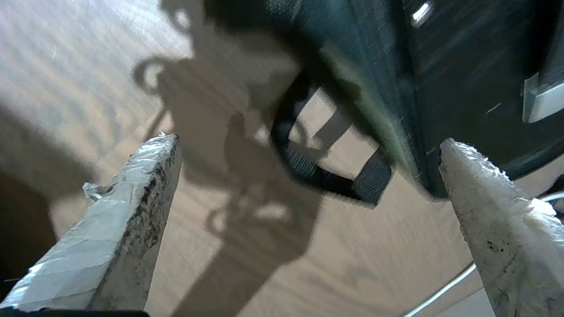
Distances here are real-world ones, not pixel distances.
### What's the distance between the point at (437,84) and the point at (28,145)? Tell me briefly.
About 36.5 cm, straight-line.

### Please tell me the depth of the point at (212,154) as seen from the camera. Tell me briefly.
Estimated at 37.0 cm.

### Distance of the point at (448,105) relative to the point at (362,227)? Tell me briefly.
28.7 cm

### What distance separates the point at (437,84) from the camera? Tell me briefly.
20.7 cm.

